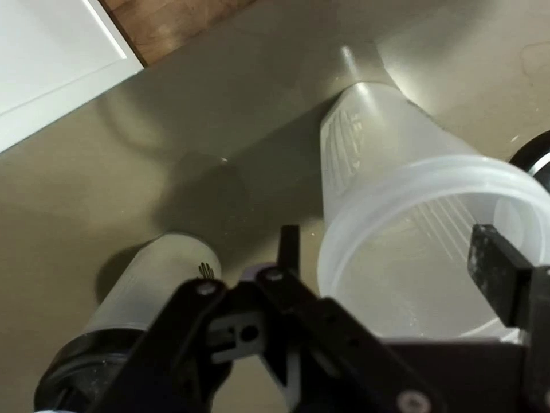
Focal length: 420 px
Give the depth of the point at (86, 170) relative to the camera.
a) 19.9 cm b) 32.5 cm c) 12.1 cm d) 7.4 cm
b
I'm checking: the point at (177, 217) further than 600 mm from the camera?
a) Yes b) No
b
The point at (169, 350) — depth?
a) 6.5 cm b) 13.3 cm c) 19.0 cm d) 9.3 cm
d
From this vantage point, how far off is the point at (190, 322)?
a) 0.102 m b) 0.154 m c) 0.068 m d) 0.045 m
a
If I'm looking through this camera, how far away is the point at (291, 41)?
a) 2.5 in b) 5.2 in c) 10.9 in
c
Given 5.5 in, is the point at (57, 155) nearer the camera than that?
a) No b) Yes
a
